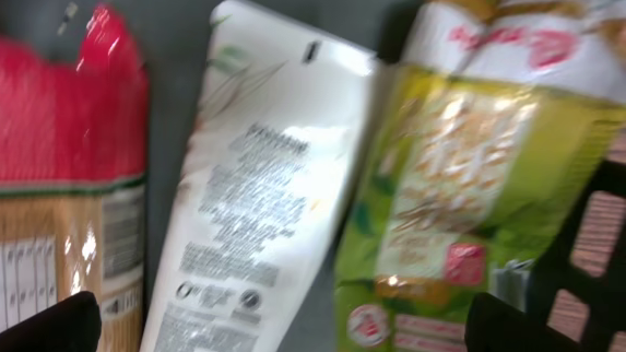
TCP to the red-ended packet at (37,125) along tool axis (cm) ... 4.4
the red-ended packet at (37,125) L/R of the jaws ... left
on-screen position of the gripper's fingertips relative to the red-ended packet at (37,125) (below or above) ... below
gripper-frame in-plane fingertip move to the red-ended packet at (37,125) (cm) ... 7.9 to the left; 3.9 up
